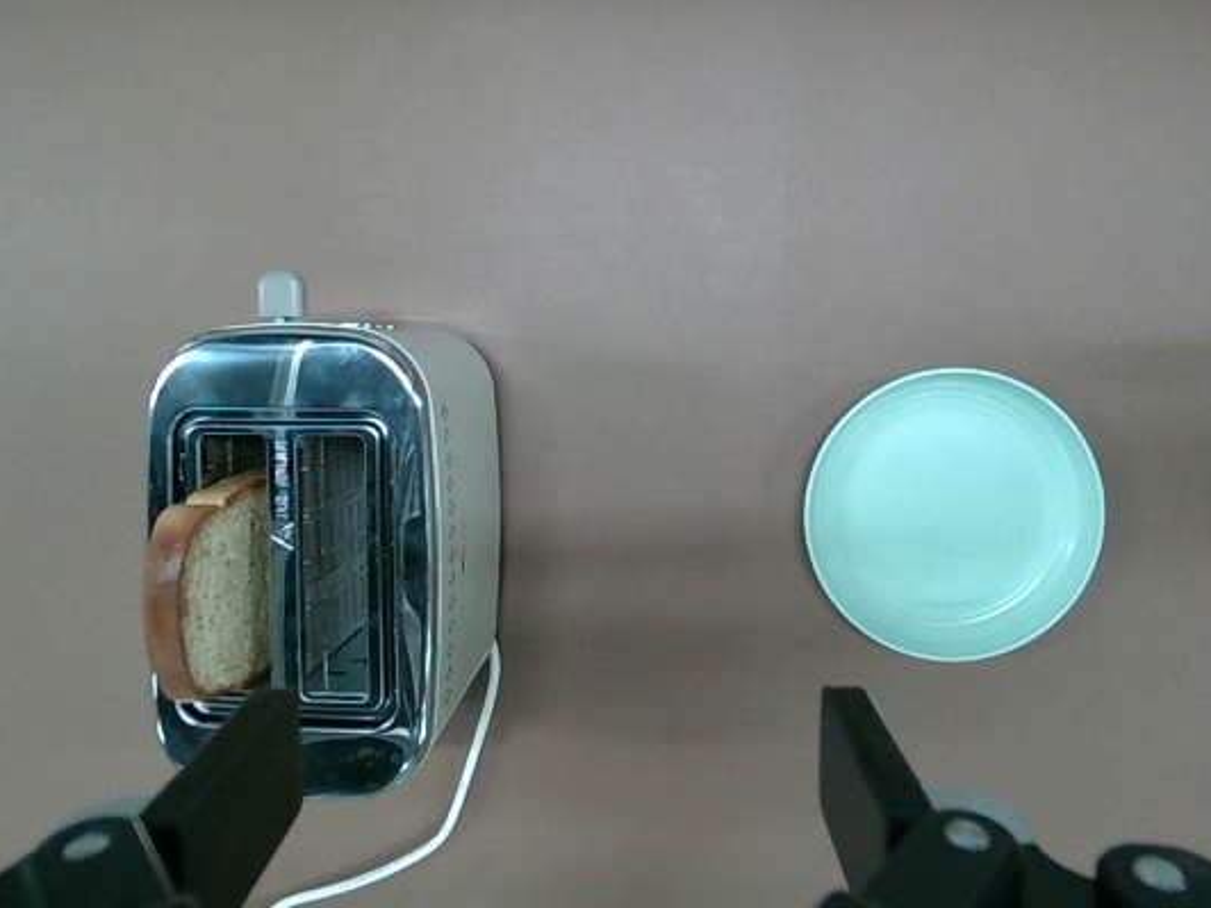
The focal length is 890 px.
**If the mint-green plate near [954, 499] were knocked straight sideways toward the closer of the photo's left and right edges, which edge would it head for, left or right?**
right

**If you resized a life-size image of the mint-green plate near [954, 499] to match the actual dimensions of the slice near [206, 579], would you be enlarging it?**
no

**Measured horizontally, which side edge of the photo is a shorter distance from the toaster near [367, 419]: left or right?**
left

**For the sentence 'the slice near [206, 579] is ___ than the mint-green plate near [954, 499]', which word would give a correct statement, bigger or smaller?**
smaller

